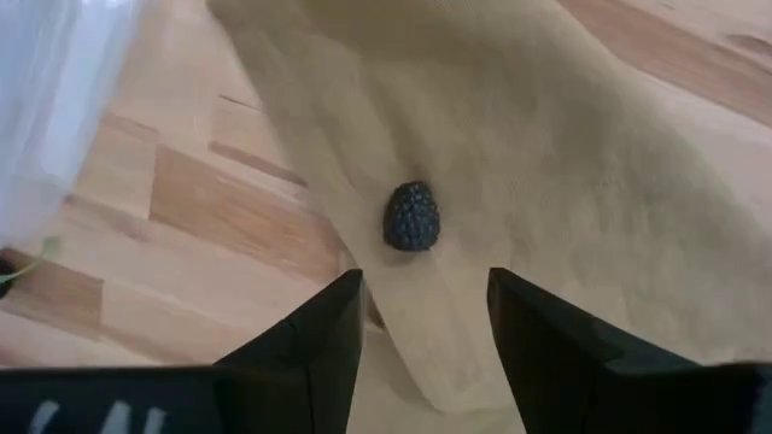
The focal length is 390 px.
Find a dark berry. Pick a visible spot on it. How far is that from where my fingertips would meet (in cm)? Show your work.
Where the fingertips would meet: at (431, 283), depth ≈ 10.9 cm
Dark berry: at (411, 217), depth ≈ 15.1 cm
Forward = object depth - fingertip depth = 15.1 - 10.9 = 4.2 cm
Right of the fingertips ≈ -0.3 cm
Down from the fingertips ≈ -1.8 cm
Total distance = √(forward² + right² + down²) = √(4.2² + (-0.3)² + (-1.8)²) = 4.6 cm
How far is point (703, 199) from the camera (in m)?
0.144
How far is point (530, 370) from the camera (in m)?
0.080
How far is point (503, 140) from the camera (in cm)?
14.1
